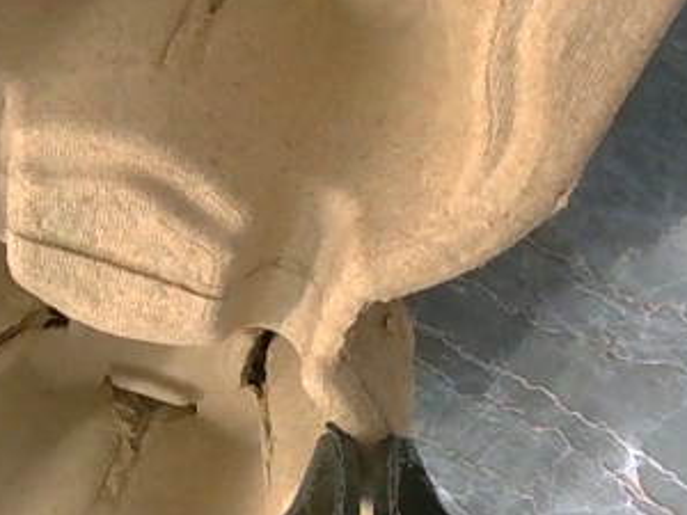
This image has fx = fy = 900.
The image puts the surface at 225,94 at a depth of twelve centimetres.
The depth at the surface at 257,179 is eleven centimetres.
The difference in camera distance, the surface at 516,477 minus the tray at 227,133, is ten centimetres.
